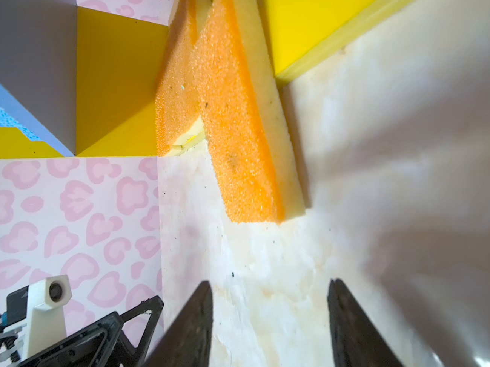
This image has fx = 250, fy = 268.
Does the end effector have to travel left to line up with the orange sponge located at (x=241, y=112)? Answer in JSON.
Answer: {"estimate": true}
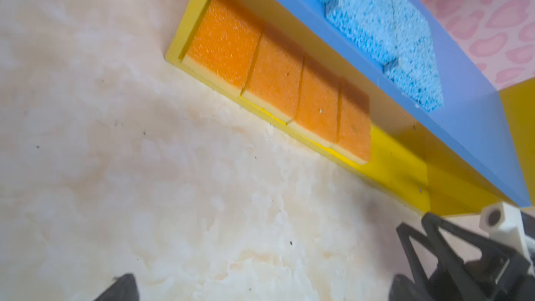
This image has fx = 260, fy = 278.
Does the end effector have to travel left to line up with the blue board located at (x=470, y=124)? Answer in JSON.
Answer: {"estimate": false}
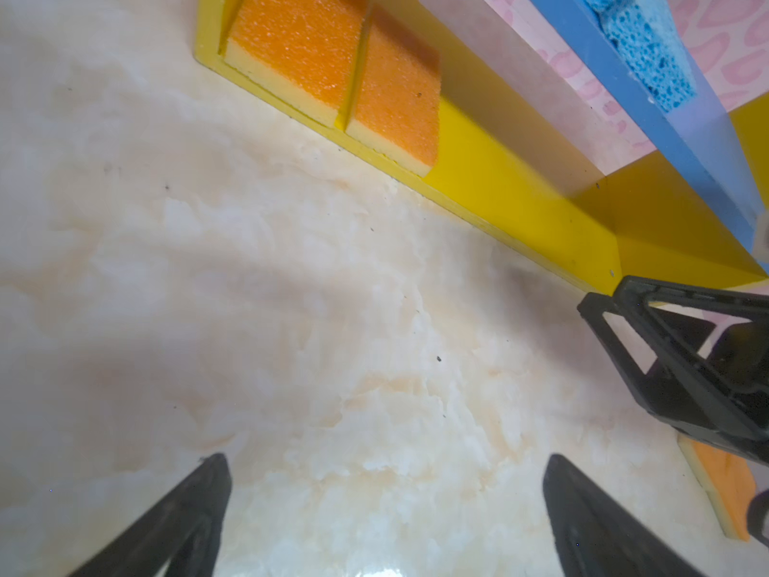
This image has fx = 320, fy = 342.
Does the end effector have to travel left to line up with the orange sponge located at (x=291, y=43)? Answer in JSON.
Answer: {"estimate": true}
